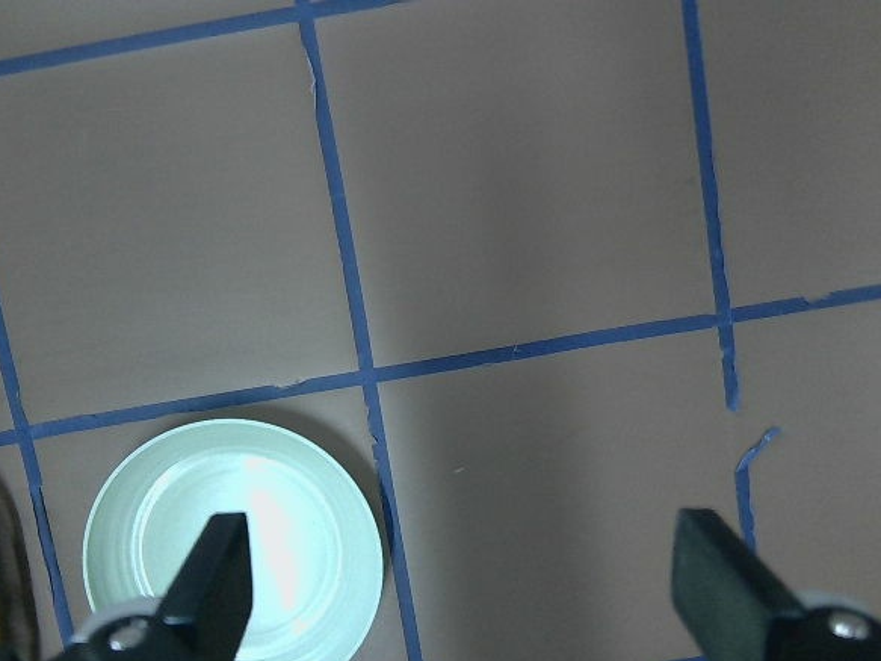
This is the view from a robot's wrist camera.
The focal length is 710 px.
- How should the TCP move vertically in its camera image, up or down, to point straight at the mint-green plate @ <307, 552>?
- To be aimed dead at the mint-green plate @ <307, 552>, I should move in my camera view down.
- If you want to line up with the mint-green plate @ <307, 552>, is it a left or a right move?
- For alignment with the mint-green plate @ <307, 552>, the direction of travel is left.
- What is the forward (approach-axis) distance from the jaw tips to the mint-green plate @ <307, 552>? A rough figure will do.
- The forward distance from the fingertips along the gripper's axis to the mint-green plate @ <307, 552> is 295 mm.
